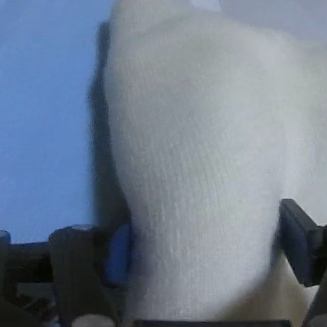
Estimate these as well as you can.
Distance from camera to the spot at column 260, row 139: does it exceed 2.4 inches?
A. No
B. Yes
B. Yes
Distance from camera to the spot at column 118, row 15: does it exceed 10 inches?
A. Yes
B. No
B. No
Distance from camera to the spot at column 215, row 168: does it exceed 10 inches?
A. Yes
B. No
B. No
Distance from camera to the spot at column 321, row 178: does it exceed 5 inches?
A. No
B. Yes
B. Yes
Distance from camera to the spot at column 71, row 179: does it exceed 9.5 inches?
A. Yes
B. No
B. No
